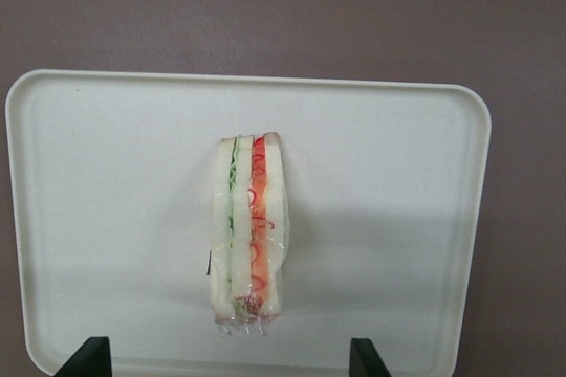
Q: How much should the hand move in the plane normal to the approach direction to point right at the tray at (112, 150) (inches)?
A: 4 in left / 3 in up
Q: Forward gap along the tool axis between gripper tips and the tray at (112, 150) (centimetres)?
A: 18 cm
